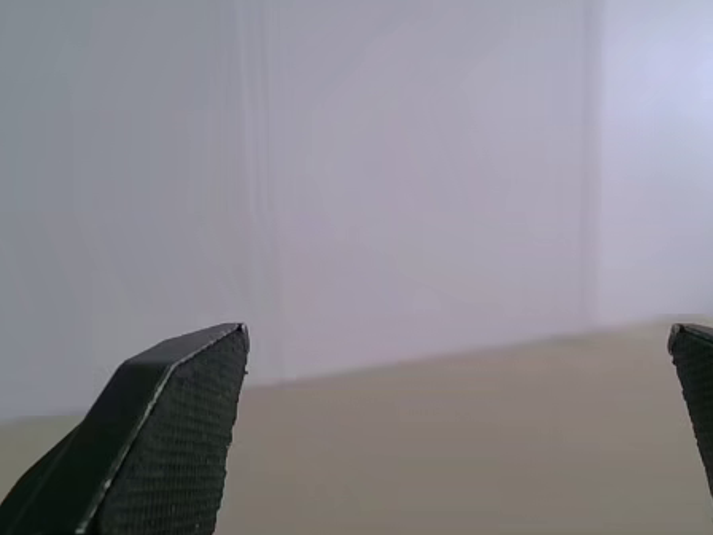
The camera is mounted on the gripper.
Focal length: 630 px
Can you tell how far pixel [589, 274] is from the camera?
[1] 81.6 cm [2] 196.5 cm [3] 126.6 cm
[1] 81.6 cm
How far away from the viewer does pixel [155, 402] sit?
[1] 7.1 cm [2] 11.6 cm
[1] 7.1 cm
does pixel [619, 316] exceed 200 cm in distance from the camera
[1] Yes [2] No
[2] No
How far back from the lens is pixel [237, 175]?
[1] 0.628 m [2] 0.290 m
[1] 0.628 m
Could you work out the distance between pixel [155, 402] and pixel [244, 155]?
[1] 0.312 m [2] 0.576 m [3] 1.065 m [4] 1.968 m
[2] 0.576 m
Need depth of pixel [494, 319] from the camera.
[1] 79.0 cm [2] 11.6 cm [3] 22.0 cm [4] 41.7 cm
[1] 79.0 cm
